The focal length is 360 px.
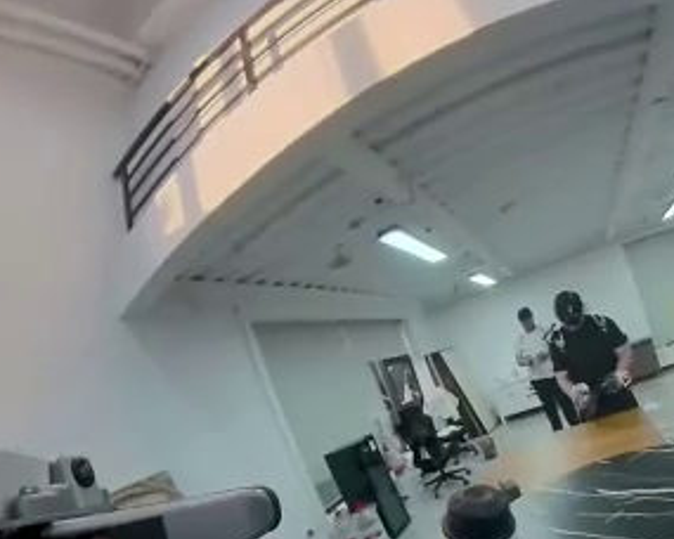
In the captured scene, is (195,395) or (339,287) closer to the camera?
(195,395)

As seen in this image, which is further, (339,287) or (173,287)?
(339,287)

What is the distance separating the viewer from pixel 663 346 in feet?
12.484

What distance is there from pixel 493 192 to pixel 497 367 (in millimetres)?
2931

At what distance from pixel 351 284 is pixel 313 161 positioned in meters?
2.665

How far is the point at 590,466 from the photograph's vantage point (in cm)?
68.7

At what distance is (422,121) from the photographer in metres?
2.338

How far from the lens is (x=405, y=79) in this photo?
5.408ft

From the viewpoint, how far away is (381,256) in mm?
4310

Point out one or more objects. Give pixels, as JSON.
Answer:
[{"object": "black cap", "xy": [478, 516]}]

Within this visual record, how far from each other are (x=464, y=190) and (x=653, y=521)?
3.255 meters

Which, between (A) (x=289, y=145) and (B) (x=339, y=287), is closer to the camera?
(A) (x=289, y=145)

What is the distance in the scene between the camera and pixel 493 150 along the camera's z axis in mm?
2747

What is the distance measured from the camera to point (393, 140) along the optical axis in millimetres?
2470

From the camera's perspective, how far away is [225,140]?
2193mm

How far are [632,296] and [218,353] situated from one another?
17.914 ft

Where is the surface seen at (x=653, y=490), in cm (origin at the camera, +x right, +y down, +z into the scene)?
(62.4, 42.1, 42.8)

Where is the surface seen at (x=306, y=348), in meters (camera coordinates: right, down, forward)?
(-0.378, 0.892, 4.266)
